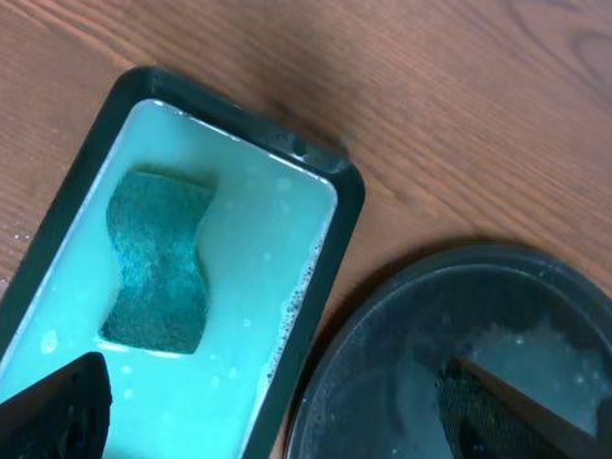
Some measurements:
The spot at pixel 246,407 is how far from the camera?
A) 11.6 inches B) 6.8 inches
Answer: A
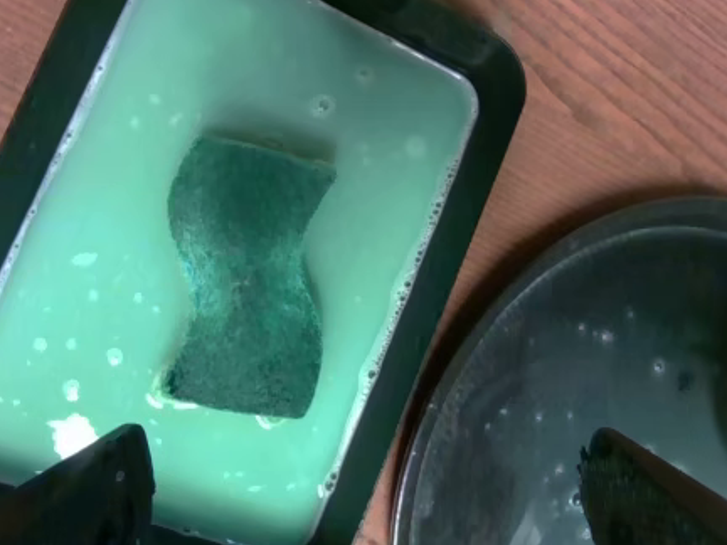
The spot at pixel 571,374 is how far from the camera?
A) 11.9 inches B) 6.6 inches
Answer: A
